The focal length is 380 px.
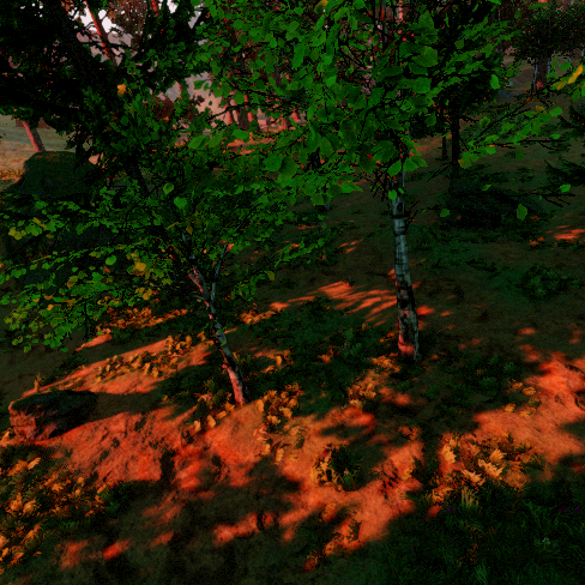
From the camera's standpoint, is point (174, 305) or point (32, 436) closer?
point (32, 436)

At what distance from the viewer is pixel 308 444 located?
615cm

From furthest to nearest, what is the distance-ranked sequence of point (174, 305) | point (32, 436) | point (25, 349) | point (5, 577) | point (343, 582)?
point (174, 305) > point (32, 436) > point (5, 577) > point (25, 349) > point (343, 582)

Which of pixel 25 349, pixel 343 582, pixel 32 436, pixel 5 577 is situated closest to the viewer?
pixel 343 582

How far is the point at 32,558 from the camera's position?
5.01 m

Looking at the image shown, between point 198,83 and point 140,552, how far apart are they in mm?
6920

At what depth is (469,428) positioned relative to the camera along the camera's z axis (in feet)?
18.5

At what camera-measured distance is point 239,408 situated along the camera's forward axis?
723 centimetres

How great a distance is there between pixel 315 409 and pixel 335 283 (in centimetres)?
493

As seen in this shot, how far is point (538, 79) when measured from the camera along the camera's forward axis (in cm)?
3143

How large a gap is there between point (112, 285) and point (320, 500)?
13.1 ft

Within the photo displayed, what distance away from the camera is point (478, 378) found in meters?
6.41

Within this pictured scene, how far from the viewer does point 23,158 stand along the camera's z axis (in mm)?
35729

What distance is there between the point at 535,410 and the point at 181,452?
5696mm

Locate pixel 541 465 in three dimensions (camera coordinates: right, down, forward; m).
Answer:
(3.19, 2.23, 4.89)

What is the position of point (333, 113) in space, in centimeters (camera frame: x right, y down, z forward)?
(30, -130, 290)

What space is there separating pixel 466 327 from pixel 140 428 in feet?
21.9

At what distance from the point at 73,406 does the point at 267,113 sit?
6874mm

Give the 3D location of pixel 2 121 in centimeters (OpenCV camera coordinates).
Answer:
(-4353, -2549, 5795)

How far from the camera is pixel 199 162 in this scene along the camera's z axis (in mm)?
4420

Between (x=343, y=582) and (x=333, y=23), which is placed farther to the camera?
(x=343, y=582)

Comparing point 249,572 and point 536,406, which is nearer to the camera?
point 249,572

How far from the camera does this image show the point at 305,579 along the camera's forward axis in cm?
436
